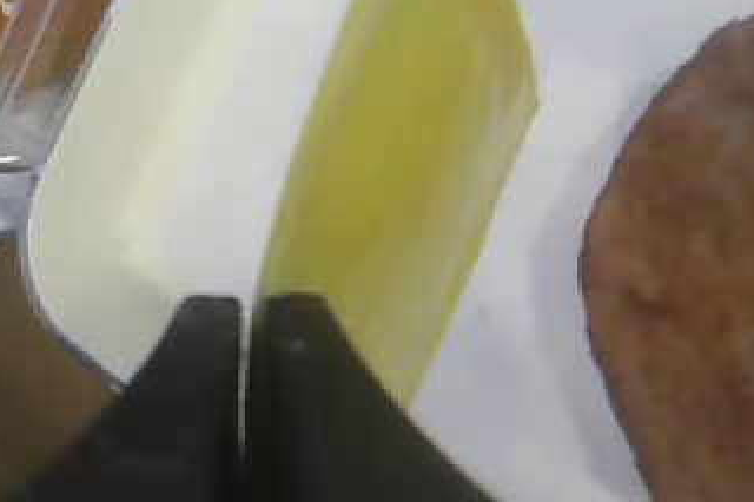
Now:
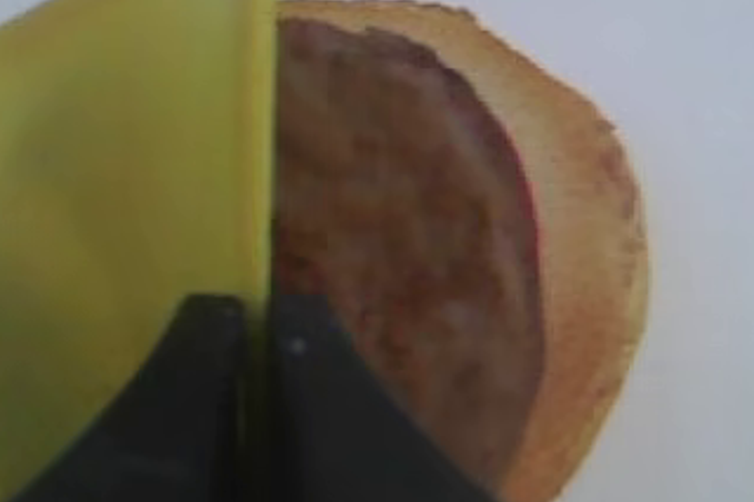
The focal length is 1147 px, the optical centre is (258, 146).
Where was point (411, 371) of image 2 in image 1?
out of view
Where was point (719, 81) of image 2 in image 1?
out of view
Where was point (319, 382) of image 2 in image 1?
on the gripper
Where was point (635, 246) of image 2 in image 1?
out of view
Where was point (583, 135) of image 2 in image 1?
out of view
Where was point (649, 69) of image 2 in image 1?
out of view
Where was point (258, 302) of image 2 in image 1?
on the gripper
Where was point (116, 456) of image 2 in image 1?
on the gripper
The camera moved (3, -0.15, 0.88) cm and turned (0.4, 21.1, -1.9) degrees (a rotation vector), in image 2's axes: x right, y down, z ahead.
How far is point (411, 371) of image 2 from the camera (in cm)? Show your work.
Same point in image 1: out of view, so can't triangulate
Depth by eye ≈ 16.1 cm
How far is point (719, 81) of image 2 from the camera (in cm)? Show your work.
Same point in image 1: out of view, so can't triangulate
Depth by eye ≈ 19.9 cm
